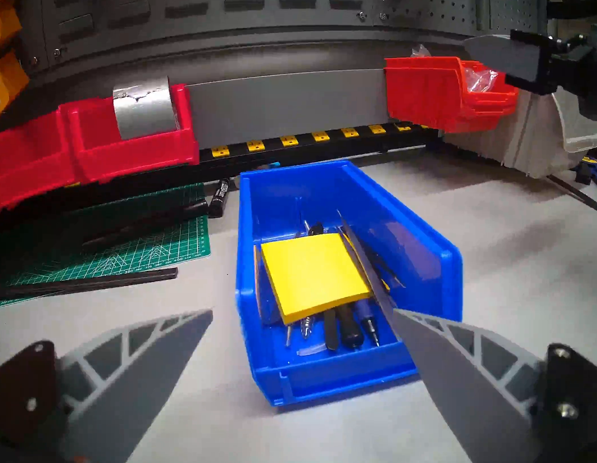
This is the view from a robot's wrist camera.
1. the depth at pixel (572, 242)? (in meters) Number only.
0.240
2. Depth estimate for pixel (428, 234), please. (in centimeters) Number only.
14.3
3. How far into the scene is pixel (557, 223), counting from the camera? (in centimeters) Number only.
27.4
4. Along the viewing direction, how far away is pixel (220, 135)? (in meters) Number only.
0.365
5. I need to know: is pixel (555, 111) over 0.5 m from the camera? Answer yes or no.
No
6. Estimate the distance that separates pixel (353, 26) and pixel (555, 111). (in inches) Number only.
11.8
